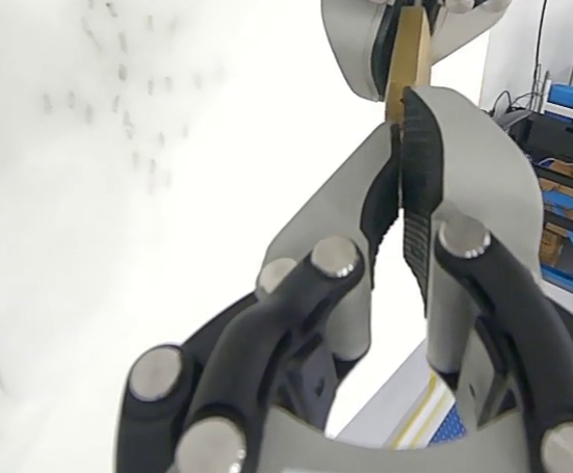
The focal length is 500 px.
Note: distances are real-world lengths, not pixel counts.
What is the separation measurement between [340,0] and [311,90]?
0.213 m

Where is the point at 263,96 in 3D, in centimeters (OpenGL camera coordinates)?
(-1.4, 8.7, -30.7)

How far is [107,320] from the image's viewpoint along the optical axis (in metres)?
0.312

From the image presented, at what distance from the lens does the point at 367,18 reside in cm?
12.6

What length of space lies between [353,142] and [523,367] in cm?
34.0

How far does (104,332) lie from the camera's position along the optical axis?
0.315 m

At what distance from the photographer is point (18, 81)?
21.3 centimetres

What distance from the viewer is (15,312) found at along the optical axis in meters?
0.270

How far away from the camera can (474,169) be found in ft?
0.309

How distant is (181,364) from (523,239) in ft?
0.205

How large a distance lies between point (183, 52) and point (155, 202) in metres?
0.085

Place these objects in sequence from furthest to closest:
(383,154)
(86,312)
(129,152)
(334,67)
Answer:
(334,67), (86,312), (129,152), (383,154)

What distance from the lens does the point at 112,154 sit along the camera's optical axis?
10.19 inches

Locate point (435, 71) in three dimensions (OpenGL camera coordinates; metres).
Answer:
(0.139, 0.152, -0.431)

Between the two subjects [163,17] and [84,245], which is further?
[84,245]

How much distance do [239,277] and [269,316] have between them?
0.964ft

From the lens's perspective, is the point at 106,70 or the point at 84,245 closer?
the point at 106,70

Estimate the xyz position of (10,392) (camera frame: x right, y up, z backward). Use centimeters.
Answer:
(-13.8, -7.7, -29.2)

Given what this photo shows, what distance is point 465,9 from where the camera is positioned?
0.393 ft

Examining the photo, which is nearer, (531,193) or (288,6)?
(531,193)

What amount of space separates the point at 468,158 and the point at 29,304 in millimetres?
244

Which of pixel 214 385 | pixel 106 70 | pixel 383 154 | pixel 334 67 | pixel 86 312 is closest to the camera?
pixel 214 385

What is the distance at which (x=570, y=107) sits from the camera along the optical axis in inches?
108.62
